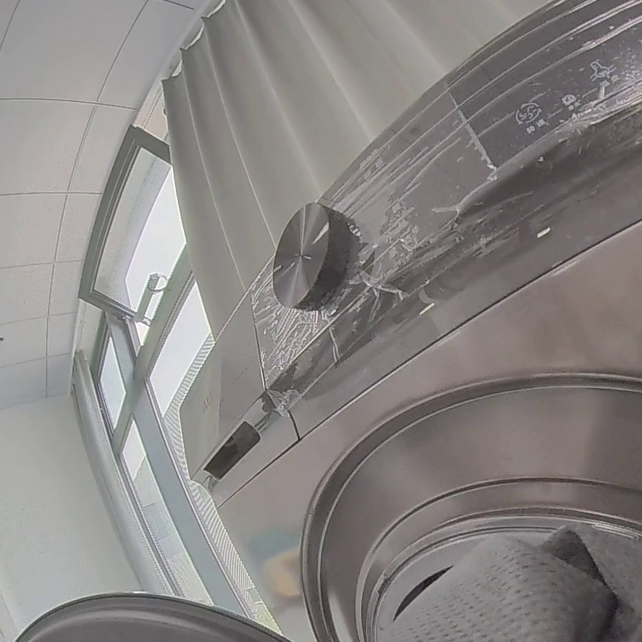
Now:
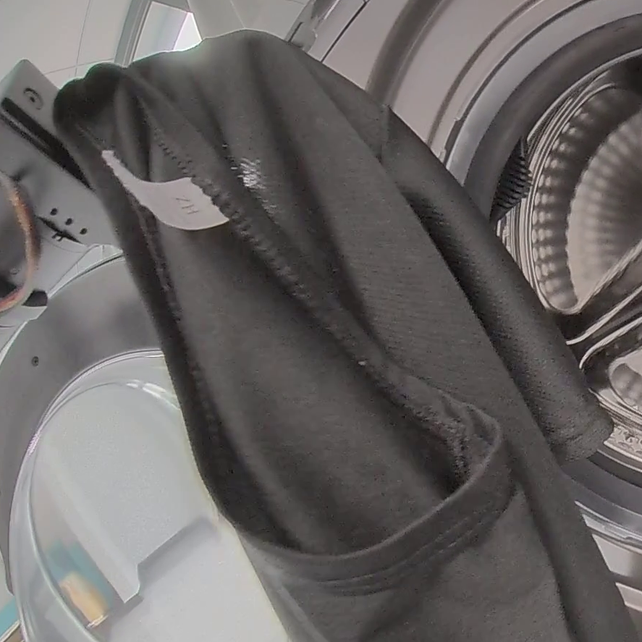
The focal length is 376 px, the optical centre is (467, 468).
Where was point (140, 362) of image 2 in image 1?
out of view
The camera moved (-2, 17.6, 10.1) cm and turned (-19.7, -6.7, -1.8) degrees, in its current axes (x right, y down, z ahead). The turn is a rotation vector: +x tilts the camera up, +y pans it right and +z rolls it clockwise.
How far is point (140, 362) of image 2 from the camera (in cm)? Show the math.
Match in image 1: out of view, so can't triangulate
Depth by eye ≈ 20.9 cm
